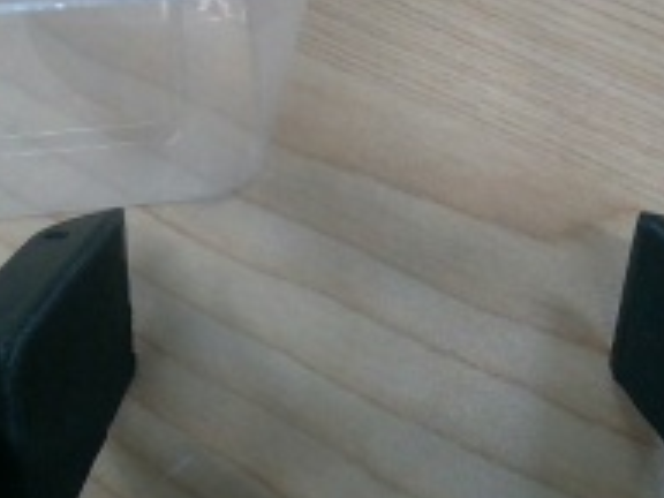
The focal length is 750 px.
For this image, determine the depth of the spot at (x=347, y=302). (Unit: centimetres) It's 11.1 cm away.
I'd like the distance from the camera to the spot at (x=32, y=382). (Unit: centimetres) 6.6 cm, roughly.
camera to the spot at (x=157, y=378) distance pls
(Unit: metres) 0.104 m from the camera.
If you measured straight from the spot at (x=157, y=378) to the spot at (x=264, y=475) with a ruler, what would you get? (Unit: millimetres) Around 20 mm.
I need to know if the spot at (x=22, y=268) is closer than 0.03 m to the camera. No
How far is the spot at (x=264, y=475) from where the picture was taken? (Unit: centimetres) Maybe 9.9 cm.
